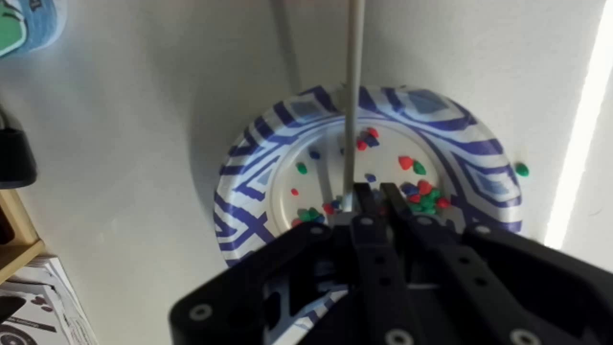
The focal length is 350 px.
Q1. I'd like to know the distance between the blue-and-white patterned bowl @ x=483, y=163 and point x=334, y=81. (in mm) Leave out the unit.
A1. 79

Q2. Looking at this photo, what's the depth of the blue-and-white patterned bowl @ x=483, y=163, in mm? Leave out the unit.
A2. 151

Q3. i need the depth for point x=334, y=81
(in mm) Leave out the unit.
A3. 177

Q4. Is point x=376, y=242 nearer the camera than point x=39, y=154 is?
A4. yes

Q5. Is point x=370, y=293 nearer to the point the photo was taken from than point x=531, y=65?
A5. yes

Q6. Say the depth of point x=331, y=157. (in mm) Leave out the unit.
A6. 192

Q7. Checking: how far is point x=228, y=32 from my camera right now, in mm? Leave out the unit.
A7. 172

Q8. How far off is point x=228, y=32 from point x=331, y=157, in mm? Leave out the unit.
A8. 82

